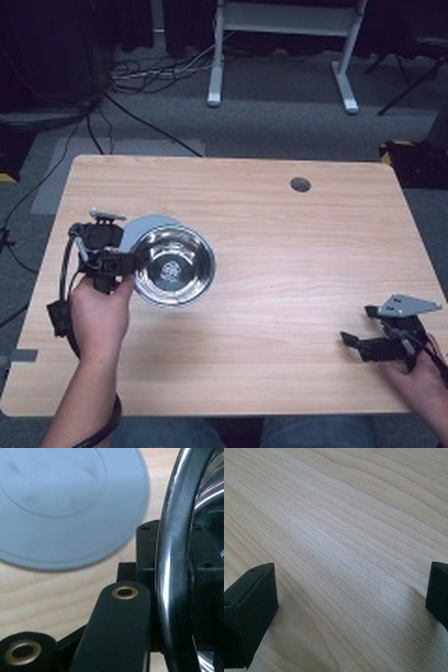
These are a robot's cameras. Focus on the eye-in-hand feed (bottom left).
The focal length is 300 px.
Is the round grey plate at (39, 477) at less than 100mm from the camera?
No.
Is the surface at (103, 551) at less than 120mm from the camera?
No.
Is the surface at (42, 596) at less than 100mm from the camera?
No.
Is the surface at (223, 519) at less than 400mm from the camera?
Yes.
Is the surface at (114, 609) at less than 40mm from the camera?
No.
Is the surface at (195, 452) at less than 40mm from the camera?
No.
